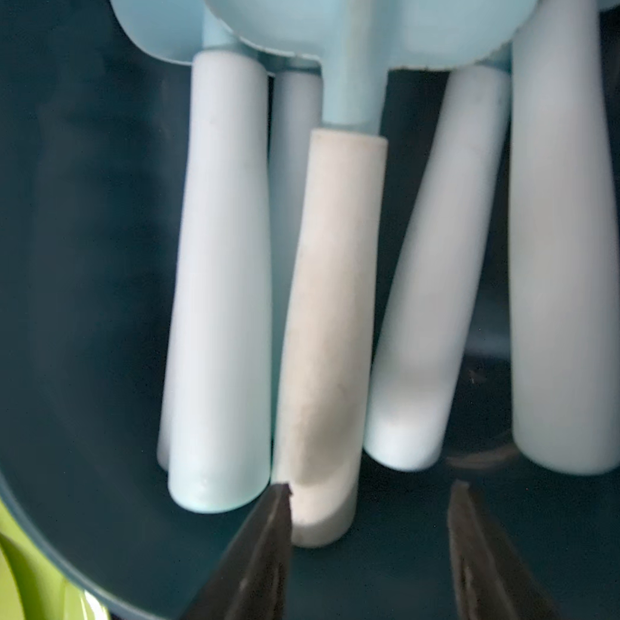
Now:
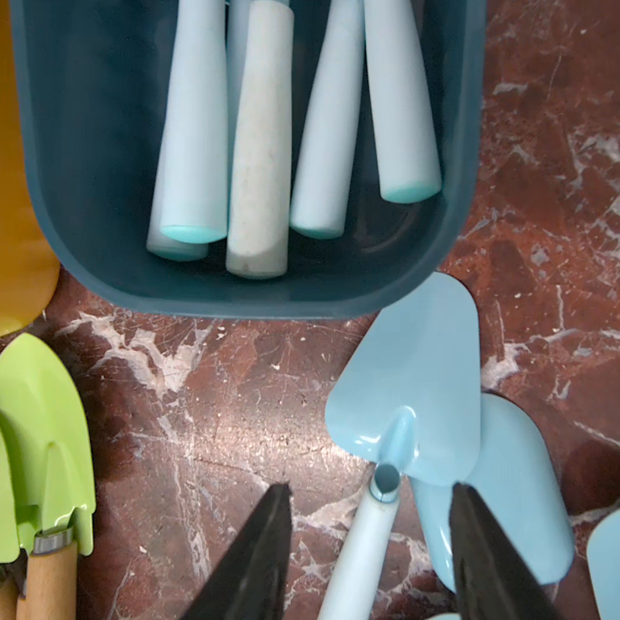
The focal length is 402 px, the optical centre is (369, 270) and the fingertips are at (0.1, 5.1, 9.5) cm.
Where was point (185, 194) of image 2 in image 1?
[201, 455]
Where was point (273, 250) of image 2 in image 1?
[338, 512]
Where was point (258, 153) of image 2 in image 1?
[320, 387]
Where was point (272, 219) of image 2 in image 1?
[339, 476]
